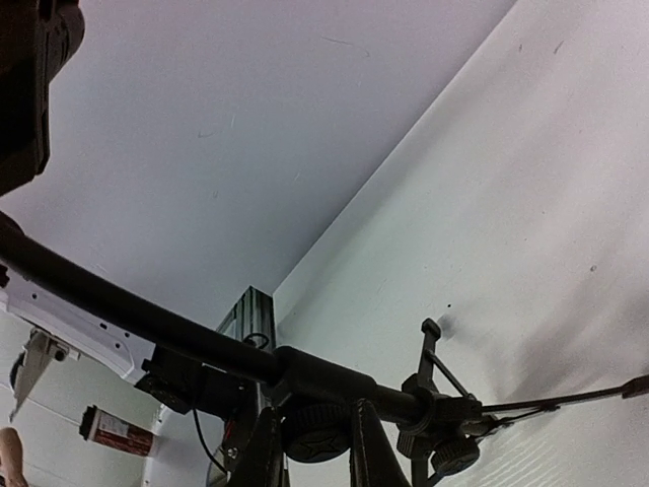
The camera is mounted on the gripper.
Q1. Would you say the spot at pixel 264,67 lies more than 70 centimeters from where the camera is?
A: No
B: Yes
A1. A

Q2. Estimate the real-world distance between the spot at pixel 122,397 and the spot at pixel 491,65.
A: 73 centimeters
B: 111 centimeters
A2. B

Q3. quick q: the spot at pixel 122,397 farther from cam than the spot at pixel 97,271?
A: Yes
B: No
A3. A

